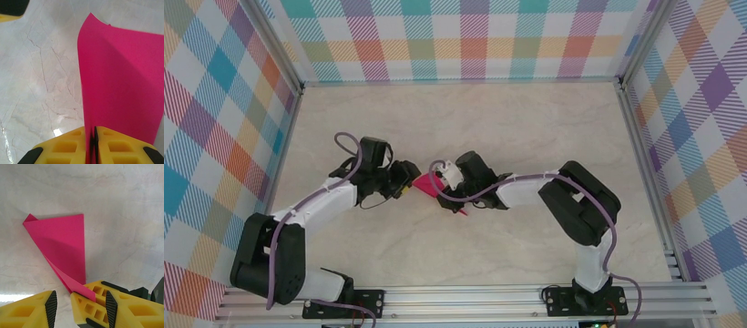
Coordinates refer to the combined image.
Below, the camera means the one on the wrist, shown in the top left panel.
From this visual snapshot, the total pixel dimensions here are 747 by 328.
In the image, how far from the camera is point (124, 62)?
0.387 ft

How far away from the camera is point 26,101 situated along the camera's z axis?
0.501ft

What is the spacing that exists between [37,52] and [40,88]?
0.162ft

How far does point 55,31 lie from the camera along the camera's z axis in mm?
169

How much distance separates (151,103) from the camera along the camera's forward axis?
100 millimetres

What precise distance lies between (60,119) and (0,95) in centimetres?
9.4

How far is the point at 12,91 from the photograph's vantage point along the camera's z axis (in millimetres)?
166

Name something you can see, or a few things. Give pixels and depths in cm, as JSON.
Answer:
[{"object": "paper", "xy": [129, 85], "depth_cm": 11.0}]

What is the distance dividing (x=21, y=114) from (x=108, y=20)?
5.47 inches

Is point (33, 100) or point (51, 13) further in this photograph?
point (51, 13)

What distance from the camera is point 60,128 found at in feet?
0.413

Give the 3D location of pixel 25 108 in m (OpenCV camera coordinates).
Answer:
(-0.062, 0.029, 0.150)

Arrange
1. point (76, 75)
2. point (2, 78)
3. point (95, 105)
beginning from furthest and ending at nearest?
point (2, 78) > point (76, 75) > point (95, 105)

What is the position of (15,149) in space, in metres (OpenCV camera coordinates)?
(-0.067, 0.068, 0.138)

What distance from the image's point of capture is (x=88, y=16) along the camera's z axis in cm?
15.5

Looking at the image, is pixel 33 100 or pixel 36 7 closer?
pixel 33 100

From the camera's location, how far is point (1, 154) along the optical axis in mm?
143

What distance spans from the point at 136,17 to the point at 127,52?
1.61 inches
